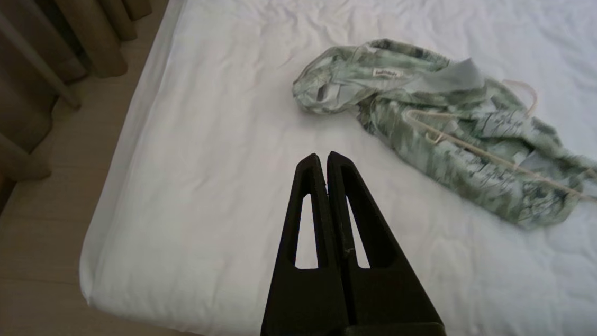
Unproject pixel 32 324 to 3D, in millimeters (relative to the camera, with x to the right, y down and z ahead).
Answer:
(-814, 478, 998)

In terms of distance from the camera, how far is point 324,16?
0.773m

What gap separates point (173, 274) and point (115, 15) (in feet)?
4.543

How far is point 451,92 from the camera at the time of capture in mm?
598

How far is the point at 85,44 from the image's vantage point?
1.281 metres

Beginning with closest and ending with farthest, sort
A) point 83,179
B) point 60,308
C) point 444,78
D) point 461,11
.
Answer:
point 444,78, point 461,11, point 60,308, point 83,179

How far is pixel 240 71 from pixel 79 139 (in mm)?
993

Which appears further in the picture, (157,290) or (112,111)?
(112,111)

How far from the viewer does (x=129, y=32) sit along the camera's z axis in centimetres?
155.6

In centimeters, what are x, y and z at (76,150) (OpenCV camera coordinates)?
(-86.3, -6.8, 130.1)

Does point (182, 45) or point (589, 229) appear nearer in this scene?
point (589, 229)

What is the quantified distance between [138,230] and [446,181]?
1.616 ft

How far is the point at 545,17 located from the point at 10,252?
5.476ft

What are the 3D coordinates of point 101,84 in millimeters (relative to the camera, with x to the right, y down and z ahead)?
(-857, -363, 1467)

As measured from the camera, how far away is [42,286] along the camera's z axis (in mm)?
1051

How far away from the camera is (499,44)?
2.421ft

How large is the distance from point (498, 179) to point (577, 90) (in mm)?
326

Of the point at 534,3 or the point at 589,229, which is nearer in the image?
the point at 589,229

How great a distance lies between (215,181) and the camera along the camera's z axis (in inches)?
22.13

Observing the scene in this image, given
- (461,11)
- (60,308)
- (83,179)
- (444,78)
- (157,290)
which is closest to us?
(157,290)

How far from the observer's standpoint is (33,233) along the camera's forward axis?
113.4cm

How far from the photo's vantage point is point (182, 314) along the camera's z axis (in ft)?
1.587

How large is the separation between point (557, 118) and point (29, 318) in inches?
57.79
